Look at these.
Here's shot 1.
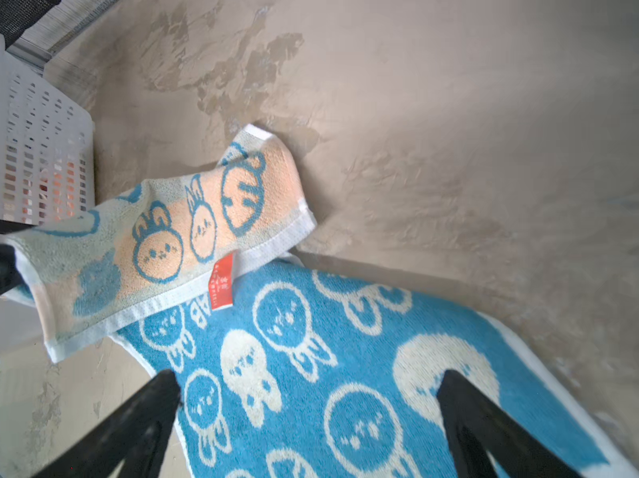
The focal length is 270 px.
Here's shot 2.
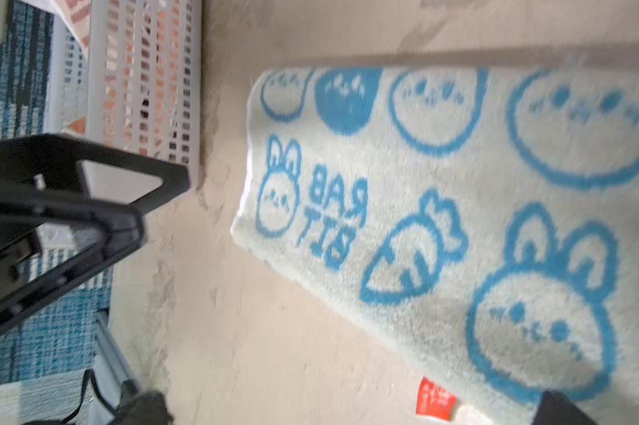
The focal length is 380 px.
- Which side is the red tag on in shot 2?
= right
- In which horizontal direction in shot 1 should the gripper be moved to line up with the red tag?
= left
